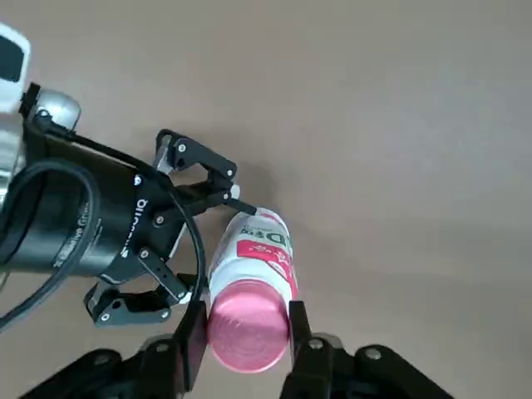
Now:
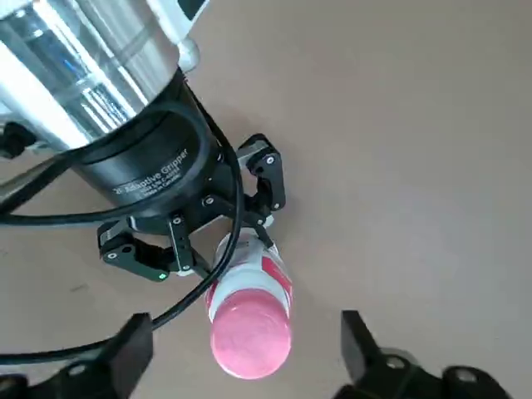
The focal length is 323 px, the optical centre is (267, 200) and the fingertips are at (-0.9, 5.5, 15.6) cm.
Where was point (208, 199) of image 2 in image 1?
[157, 219]
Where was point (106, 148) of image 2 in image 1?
[10, 235]
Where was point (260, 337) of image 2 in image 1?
[254, 329]
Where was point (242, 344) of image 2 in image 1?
[241, 341]
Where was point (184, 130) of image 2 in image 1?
[71, 178]
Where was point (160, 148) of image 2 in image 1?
[64, 203]
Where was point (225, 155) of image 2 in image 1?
[144, 172]
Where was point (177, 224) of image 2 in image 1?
[146, 257]
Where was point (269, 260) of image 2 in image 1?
[244, 241]
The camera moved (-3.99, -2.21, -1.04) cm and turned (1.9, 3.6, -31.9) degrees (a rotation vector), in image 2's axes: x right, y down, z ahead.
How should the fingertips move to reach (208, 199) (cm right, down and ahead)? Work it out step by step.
Same point in image 1: (157, 219)
Lens distortion: small
Without the rotation = (157, 219) rotated by (-1.9, -3.6, 31.9) degrees = (139, 162)
Parallax in x = 139 - 208 = -69 px
Pixels from centre = 139 - 267 = -128 px
Depth = (focal length * move right - pixels from centre * move ahead) / parallax = (323 * (-3.99) - (-128) * (-1.04)) / (-69) = (-1288.77 - 133.12) / (-69) = -1421.89 / (-69) = 20.6 cm
Right of the camera = (x - centre x) * depth / focal length = (208 - 267) * 20.6 / 323 = -3.8 cm
Down from the camera = (y - centre y) * depth / focal length = (199 - 200) * 20.6 / 323 = -0.1 cm
Offset = (right, down, depth) - fingertips = (-3.8, -0.1, 20.6) - (-0.9, 5.5, 15.6) = (-2.9, -5.6, 5.0) cm
Would the fingertips close on that exact spot? no
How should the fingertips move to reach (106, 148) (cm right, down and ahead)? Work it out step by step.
Same point in image 1: (10, 235)
Lens distortion: small
Without the rotation = (10, 235) rotated by (-1.9, -3.6, 31.9) degrees = (-4, 93)
Parallax in x = -4 - 106 = -110 px
Pixels from centre = -4 - 267 = -271 px
Depth = (focal length * move right - pixels from centre * move ahead) / parallax = (323 * (-3.99) - (-271) * (-1.04)) / (-110) = (-1288.77 - 281.84) / (-110) = -1570.61 / (-110) = 14.3 cm
Right of the camera = (x - centre x) * depth / focal length = (106 - 267) * 14.3 / 323 = -7.1 cm
Down from the camera = (y - centre y) * depth / focal length = (148 - 200) * 14.3 / 323 = -2.3 cm
Offset = (right, down, depth) - fingertips = (-7.1, -2.3, 14.3) - (-0.9, 5.5, 15.6) = (-6.2, -7.8, -1.3) cm
Would the fingertips close on that exact spot? no
